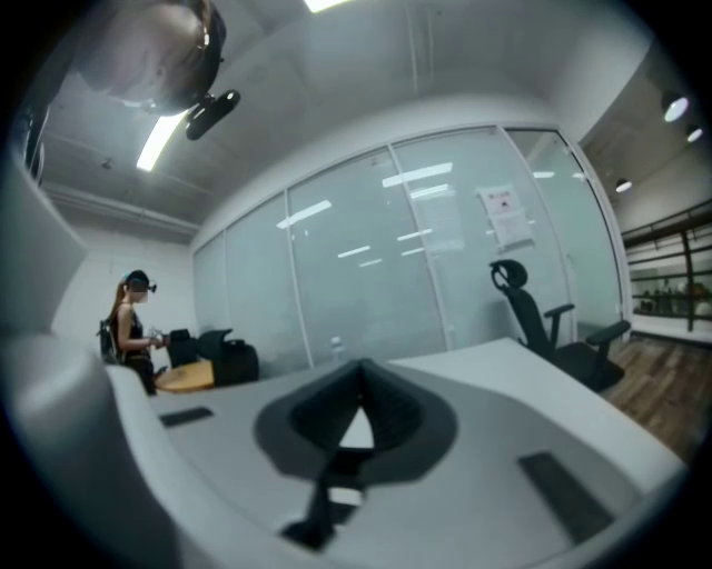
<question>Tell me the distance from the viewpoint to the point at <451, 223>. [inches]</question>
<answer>41.7in</answer>
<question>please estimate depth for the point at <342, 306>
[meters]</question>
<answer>1.259m</answer>
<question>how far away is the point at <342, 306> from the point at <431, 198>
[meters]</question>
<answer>1.048m</answer>
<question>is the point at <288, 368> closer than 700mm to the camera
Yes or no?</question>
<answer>no</answer>
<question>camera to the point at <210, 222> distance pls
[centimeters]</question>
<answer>202.4cm</answer>
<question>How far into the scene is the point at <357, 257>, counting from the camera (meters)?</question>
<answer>1.246m</answer>
